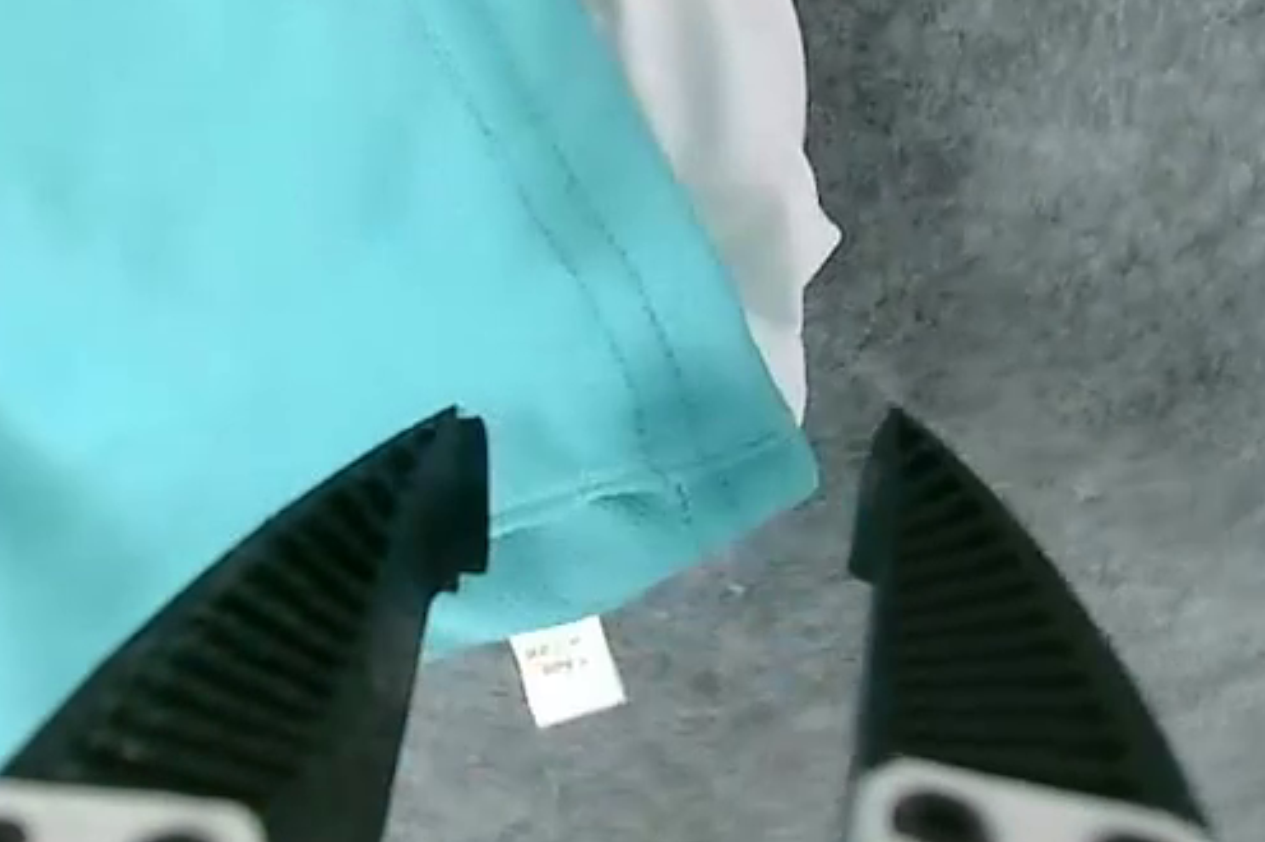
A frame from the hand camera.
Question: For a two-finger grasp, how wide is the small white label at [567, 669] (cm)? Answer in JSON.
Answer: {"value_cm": 1.3}

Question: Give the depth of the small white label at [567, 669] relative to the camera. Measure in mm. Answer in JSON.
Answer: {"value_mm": 160}

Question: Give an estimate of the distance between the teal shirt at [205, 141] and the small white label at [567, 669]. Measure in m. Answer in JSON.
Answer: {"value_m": 0.086}

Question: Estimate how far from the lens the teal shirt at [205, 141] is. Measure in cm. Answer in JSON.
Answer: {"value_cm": 14.4}

